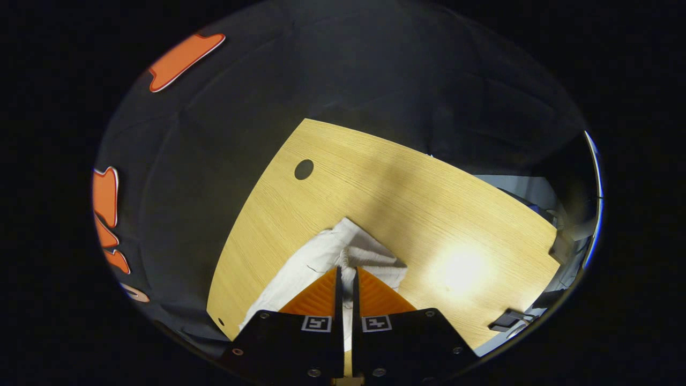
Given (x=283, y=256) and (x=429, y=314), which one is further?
(x=283, y=256)

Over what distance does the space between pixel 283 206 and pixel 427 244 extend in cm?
30.5

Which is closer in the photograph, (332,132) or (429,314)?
(429,314)

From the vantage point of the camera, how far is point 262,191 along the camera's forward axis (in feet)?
1.371

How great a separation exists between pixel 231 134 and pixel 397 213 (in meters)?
0.372

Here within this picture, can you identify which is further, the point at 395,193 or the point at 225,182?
the point at 225,182

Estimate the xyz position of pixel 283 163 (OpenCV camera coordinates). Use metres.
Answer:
(-0.160, -0.101, 0.419)

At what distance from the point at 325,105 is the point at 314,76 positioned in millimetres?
115

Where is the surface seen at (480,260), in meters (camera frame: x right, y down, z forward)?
(0.207, 0.109, 0.181)

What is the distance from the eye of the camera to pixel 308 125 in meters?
0.434

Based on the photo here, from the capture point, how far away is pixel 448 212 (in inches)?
9.05

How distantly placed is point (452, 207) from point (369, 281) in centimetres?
19.8

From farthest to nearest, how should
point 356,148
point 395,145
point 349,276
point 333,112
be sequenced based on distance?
point 333,112, point 356,148, point 395,145, point 349,276

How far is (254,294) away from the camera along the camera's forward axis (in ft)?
1.058

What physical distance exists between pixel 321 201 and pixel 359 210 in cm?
8.2

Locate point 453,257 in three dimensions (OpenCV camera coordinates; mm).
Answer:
(163, 102, 203)

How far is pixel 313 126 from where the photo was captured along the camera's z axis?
0.425m

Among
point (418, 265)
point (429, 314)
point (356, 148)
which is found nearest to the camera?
point (429, 314)

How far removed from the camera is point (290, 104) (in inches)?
14.41

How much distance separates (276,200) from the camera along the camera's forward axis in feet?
1.259

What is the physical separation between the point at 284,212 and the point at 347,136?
0.238m

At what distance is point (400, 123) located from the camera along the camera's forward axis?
0.538 meters

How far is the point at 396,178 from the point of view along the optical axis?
284 mm
